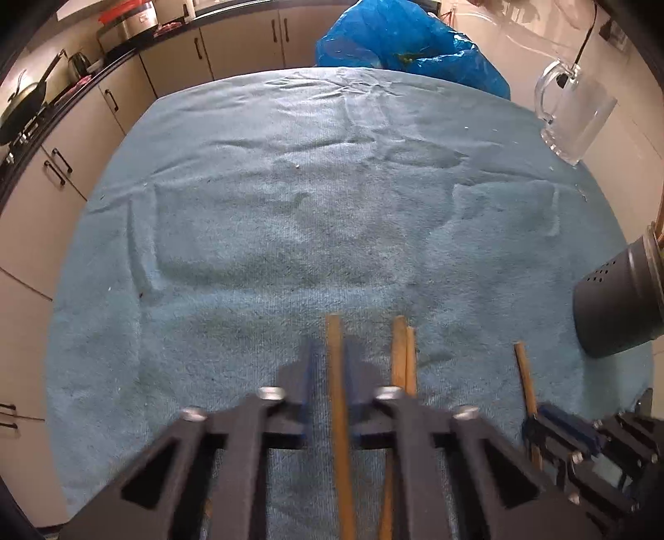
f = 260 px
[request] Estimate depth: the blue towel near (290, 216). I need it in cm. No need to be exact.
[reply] I'd estimate 16 centimeters.
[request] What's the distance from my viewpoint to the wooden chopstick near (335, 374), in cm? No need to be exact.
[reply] It's 12 centimeters away.
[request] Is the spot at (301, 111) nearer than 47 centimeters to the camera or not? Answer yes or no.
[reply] Yes
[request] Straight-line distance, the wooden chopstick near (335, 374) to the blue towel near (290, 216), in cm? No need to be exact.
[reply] That's roughly 10 centimeters.
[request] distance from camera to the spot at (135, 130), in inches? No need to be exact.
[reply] Somewhere near 9 inches.
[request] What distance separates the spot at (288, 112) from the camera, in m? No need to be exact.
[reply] Estimated at 0.21 meters.
